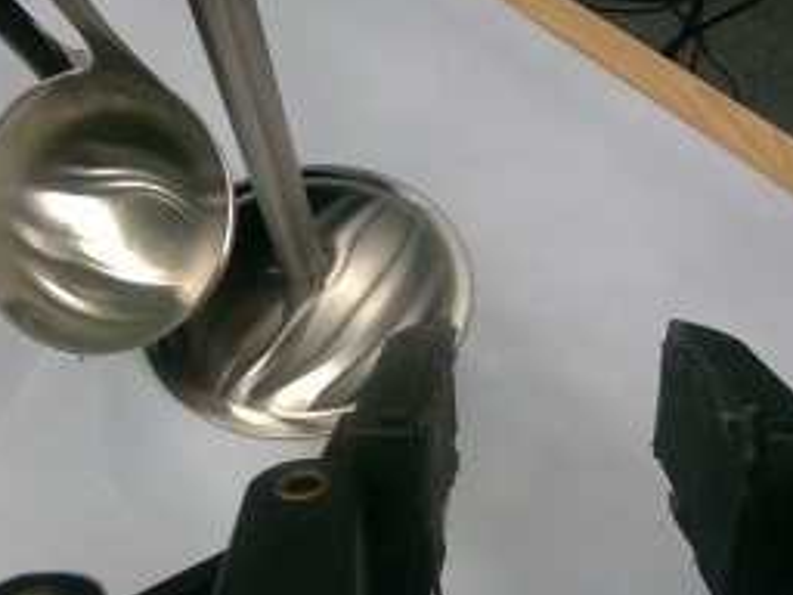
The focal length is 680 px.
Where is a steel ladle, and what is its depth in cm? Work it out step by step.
Location: (91, 221)
Edges: (55, 344), (150, 72)
Size in pixels = sqrt((150 - 55)^2 + (344 - 72)^2) = 288 px
Actual size: about 7.4 cm
Depth = focal length * actual size / size in pixels = 680 * 7.4 / 288 = 17.5 cm
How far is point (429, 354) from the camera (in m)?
0.093
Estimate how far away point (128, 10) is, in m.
0.399
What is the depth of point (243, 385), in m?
0.280
